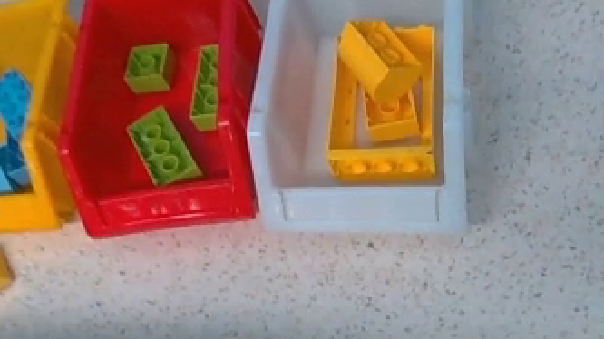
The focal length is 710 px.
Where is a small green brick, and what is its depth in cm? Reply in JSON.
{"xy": [149, 69], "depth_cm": 54.6}
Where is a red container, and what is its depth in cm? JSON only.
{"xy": [194, 6], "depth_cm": 52.3}
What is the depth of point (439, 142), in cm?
43.8
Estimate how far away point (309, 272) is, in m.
0.445
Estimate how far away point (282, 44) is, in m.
0.449
